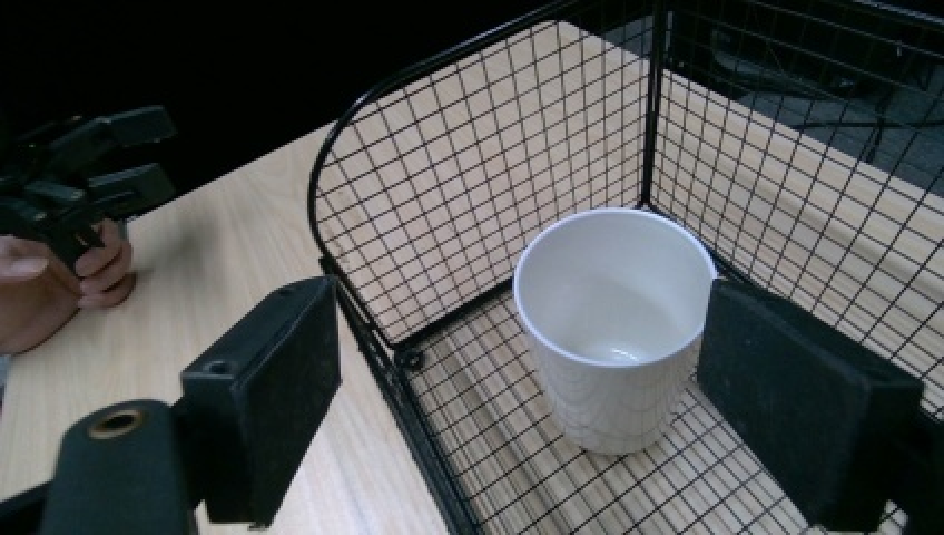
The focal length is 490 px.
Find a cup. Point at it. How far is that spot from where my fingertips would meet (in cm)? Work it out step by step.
Where the fingertips would meet: at (509, 295), depth ~ 11.2 cm
Cup: at (613, 324), depth ~ 25.9 cm
Ahead = object depth - fingertip depth = 25.9 - 11.2 = 14.7 cm
Right of the fingertips ~ 6.7 cm
Down from the fingertips ~ 2.4 cm
Straight-line distance = sqrt(ahead**2 + right**2 + down**2) = sqrt(14.7**2 + 6.7**2 + 2.4**2) = 16.3 cm
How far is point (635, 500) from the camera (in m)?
0.229
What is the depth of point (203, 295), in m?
0.381
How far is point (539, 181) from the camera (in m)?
0.386
